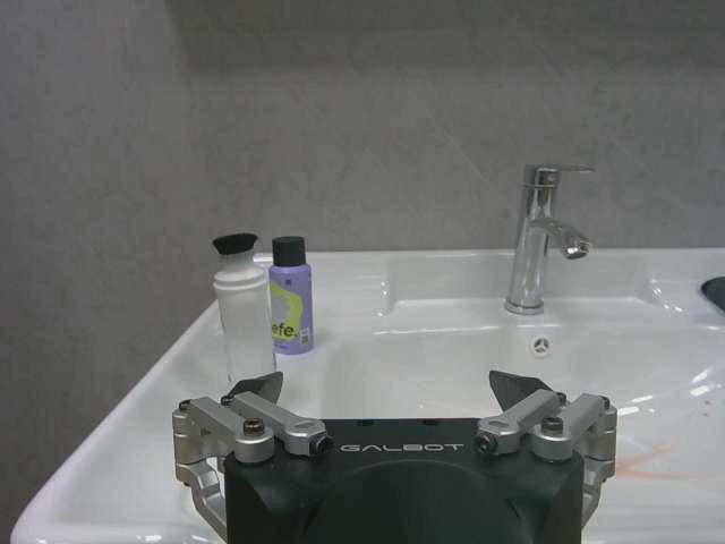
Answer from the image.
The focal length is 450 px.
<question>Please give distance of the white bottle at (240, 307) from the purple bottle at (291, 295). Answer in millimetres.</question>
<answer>124 mm</answer>
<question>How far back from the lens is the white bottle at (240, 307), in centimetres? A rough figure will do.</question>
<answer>33 cm</answer>
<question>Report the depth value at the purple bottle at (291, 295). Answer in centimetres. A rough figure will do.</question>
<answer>45 cm</answer>
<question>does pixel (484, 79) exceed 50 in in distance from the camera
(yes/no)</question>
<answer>No</answer>
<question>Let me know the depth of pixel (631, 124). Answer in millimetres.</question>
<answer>595 mm</answer>
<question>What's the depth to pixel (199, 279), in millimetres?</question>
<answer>650 mm</answer>
